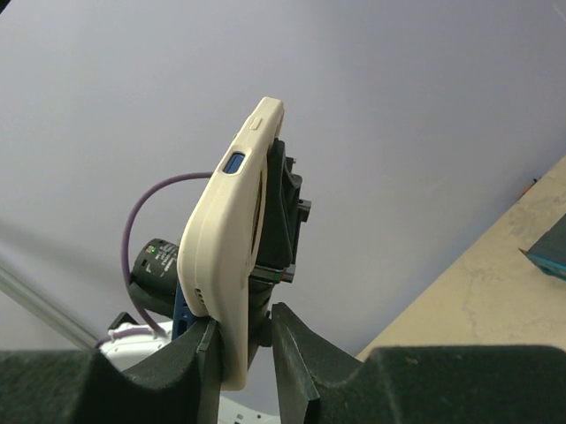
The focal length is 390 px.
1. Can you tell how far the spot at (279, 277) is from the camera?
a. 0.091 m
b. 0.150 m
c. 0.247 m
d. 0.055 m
c. 0.247 m
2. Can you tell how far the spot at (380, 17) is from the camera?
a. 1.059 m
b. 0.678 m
b. 0.678 m
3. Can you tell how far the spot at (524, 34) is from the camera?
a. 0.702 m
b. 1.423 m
a. 0.702 m
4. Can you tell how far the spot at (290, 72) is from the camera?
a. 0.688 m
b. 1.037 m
a. 0.688 m
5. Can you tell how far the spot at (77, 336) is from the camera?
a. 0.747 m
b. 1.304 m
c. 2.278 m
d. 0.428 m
a. 0.747 m
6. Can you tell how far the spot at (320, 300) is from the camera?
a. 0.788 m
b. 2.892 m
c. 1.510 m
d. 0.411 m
a. 0.788 m
